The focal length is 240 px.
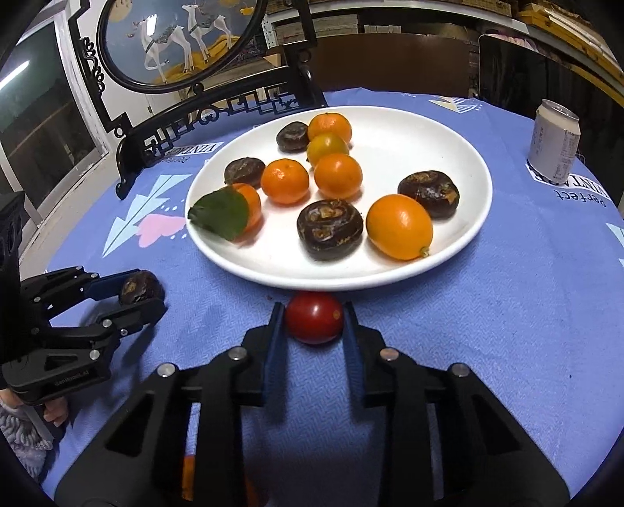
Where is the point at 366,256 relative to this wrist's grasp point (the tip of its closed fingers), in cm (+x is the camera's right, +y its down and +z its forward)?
(3.2, -3.1, 1.3)

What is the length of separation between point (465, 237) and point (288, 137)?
0.205m

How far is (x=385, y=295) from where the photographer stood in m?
0.133

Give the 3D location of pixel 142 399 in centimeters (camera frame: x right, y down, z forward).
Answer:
(-5.2, 4.6, 4.8)

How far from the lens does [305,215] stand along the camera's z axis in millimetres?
147

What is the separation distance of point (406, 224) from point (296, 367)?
9.4 centimetres

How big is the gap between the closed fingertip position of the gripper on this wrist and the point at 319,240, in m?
0.041

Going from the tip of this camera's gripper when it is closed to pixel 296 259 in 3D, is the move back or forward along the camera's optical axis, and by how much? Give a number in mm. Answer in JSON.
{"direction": "forward", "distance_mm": 24}

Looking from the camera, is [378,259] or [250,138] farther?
[250,138]

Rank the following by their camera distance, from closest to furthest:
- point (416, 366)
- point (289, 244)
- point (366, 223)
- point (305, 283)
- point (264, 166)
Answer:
point (416, 366)
point (305, 283)
point (366, 223)
point (289, 244)
point (264, 166)

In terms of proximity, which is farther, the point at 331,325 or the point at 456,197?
the point at 456,197

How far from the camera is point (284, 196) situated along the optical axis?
0.178 meters

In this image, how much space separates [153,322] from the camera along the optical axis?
145mm

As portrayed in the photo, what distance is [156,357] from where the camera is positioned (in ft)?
0.414

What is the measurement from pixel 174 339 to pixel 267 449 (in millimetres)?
94

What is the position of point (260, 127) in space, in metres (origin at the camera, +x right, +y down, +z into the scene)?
(-0.062, -0.144, 0.258)

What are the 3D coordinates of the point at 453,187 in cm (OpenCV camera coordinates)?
(9.6, -4.1, 13.9)

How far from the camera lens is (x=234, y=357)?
0.246 feet

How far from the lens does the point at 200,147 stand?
14.22 inches

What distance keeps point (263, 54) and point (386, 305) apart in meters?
1.216

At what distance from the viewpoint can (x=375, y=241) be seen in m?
0.132

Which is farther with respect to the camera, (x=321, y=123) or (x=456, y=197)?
(x=321, y=123)

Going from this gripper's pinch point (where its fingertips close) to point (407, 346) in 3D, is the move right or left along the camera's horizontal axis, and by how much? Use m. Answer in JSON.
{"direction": "right", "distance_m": 0.049}

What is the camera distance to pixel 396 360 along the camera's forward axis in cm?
7.3

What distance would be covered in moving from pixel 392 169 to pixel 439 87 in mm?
867

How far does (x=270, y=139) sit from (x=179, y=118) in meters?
0.210

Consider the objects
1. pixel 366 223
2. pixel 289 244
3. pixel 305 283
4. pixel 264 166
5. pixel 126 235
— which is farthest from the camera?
pixel 126 235
